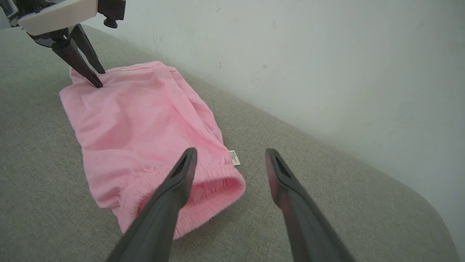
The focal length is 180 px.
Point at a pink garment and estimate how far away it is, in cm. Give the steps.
Location: (141, 118)
Endpoints: (85, 172), (211, 112)
Span in the image = sqrt((211 - 85)^2 + (172 - 112)^2) = 140 px
Physical span ≈ 17.1 cm
Distance from the camera = focal length * physical span / span in the image = 180 * 17.1 / 140 = 22.0 cm
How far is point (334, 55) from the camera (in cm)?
35.0
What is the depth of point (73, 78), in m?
0.282
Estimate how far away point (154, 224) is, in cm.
6.1
